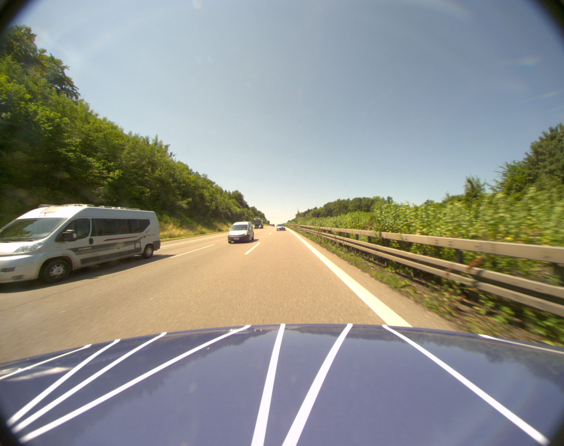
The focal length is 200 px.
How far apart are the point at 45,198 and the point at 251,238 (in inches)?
746

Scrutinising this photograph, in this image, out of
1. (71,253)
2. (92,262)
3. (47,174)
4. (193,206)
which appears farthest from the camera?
(193,206)

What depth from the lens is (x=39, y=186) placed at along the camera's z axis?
1762 cm

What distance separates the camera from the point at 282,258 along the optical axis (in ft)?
30.9

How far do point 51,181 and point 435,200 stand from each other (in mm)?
53149

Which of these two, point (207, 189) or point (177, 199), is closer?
point (177, 199)

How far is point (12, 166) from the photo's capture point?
16.1m

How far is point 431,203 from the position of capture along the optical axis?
3697 centimetres

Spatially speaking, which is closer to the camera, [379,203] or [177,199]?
[177,199]

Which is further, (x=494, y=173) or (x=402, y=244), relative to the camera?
(x=494, y=173)

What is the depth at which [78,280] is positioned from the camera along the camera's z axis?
21.8 ft

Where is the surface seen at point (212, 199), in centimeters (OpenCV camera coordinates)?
(-2144, -773, 6046)

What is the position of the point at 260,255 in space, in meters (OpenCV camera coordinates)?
(-1.19, 1.59, 10.45)

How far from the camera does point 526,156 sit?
21786 millimetres

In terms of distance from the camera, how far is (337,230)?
11973mm

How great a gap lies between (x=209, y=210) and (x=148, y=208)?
26.6 meters

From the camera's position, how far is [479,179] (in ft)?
95.3

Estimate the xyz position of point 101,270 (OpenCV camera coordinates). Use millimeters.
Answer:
(-7382, 1841, 8066)

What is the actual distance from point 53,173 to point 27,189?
227 centimetres

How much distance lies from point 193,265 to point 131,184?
31.3 meters

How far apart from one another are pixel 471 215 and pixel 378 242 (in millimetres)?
2688

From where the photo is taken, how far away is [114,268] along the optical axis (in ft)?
27.9

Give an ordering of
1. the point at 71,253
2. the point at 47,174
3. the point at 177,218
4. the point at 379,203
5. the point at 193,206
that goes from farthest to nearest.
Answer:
the point at 379,203, the point at 193,206, the point at 177,218, the point at 47,174, the point at 71,253
